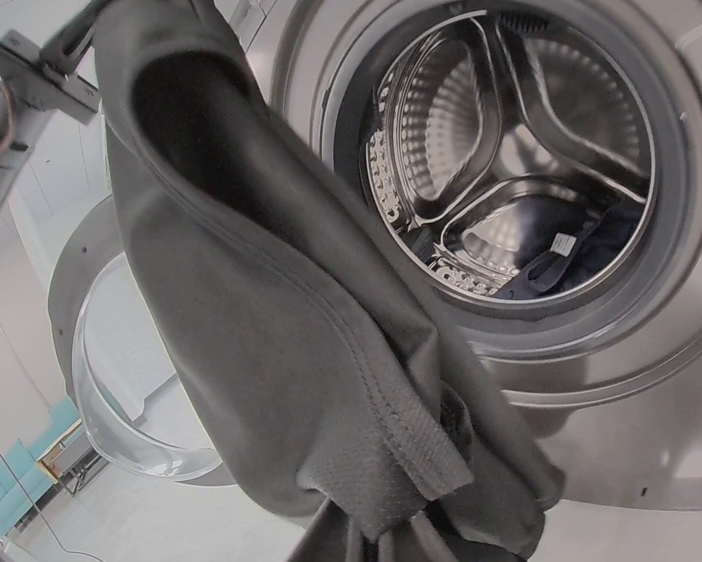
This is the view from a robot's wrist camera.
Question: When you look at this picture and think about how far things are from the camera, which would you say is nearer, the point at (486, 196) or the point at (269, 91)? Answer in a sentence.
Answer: The point at (269, 91) is in front.

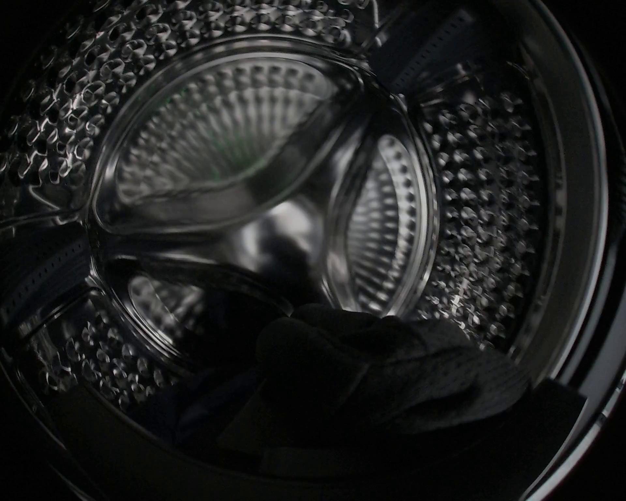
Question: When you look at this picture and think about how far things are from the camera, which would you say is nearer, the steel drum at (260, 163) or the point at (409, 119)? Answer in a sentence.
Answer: The steel drum at (260, 163) is in front.

